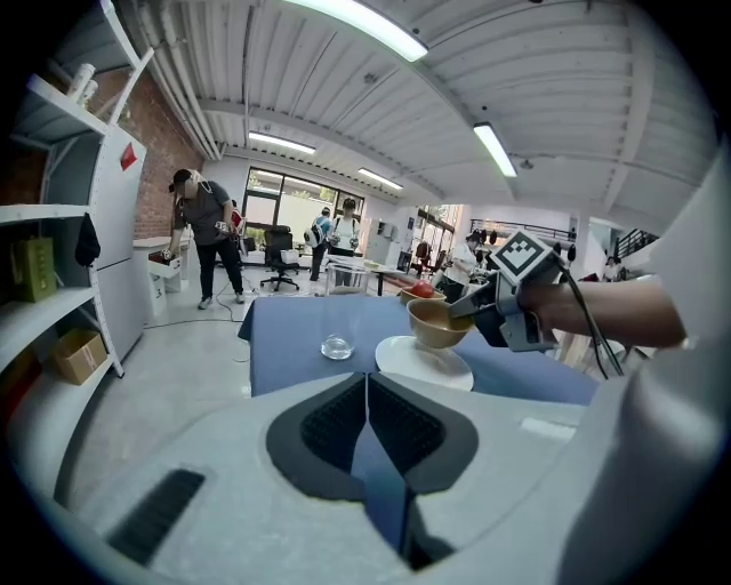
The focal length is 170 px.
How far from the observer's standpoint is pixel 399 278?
5.463 m

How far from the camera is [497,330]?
237 mm

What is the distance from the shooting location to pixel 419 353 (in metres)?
0.268

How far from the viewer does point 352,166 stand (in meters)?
3.758

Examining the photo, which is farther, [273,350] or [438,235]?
[438,235]

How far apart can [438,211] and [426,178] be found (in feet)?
5.153

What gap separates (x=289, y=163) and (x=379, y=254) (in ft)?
12.170

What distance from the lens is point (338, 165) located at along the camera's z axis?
379.9 centimetres

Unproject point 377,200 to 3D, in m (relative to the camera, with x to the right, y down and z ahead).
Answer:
(0.367, -2.792, 5.079)

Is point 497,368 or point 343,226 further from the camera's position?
point 343,226

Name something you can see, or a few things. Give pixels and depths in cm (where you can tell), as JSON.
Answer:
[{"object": "plate", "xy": [425, 362], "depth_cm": 24.5}, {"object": "bowl", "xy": [442, 323]}]

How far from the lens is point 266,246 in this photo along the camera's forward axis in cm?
267.6

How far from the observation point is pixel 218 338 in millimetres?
1243

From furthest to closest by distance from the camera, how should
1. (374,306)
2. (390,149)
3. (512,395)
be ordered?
(390,149), (374,306), (512,395)

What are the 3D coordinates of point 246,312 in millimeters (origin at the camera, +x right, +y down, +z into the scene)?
(-1406, 277, 1784)

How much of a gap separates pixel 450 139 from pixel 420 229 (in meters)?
3.320

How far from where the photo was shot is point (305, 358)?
22.2 centimetres

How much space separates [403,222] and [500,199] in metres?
3.104
